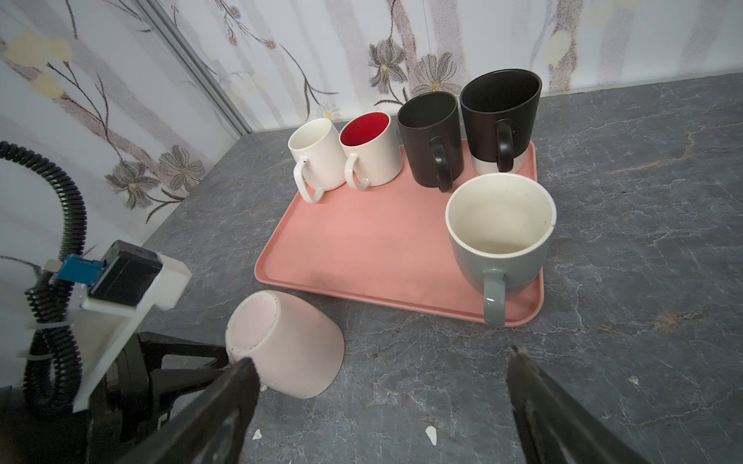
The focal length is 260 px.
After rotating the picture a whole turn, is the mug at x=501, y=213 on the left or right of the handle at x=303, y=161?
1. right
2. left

1

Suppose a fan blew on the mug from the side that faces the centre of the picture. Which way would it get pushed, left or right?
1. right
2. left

1

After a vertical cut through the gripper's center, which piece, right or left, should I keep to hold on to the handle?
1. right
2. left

2

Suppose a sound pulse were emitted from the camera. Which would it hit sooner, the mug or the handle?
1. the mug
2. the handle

1

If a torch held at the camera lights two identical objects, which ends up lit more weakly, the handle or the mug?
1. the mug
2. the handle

2

